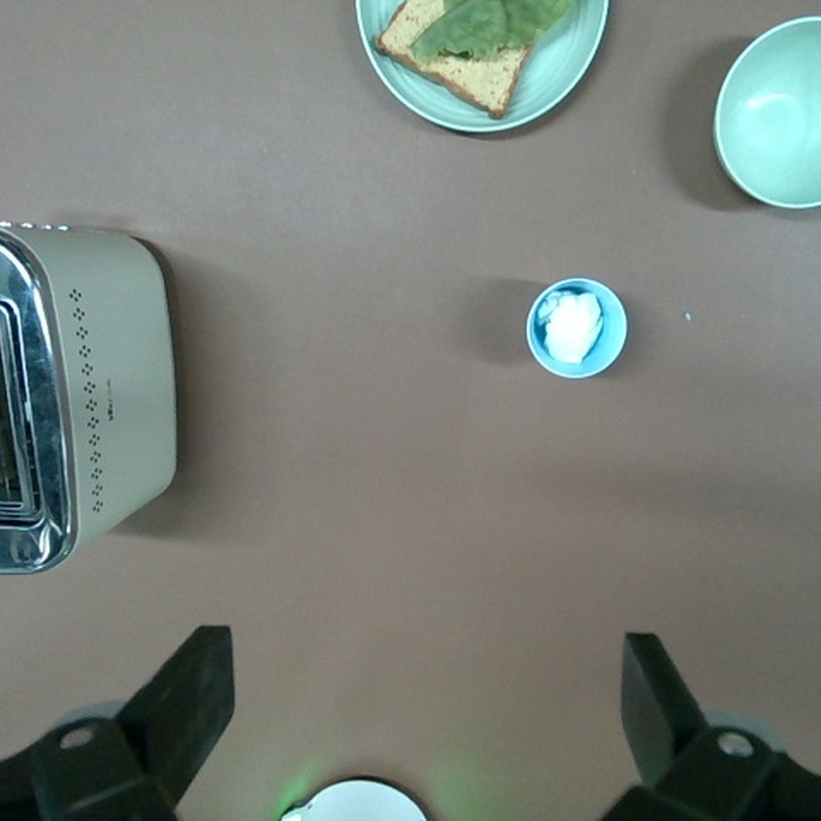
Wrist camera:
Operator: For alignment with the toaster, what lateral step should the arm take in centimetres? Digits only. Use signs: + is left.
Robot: 27.7
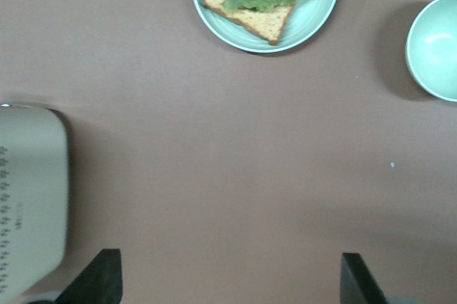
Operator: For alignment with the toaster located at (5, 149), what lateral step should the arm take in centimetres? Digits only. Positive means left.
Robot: 27.0
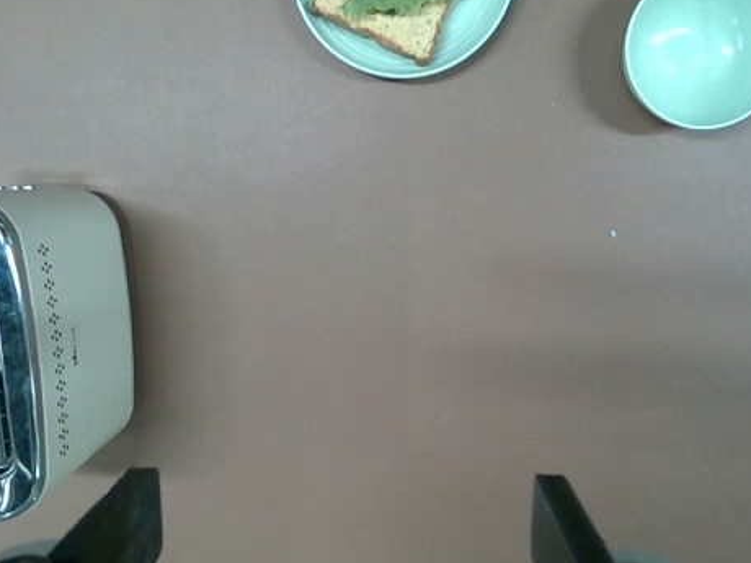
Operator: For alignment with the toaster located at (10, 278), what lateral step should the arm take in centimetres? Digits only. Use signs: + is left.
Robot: 25.8
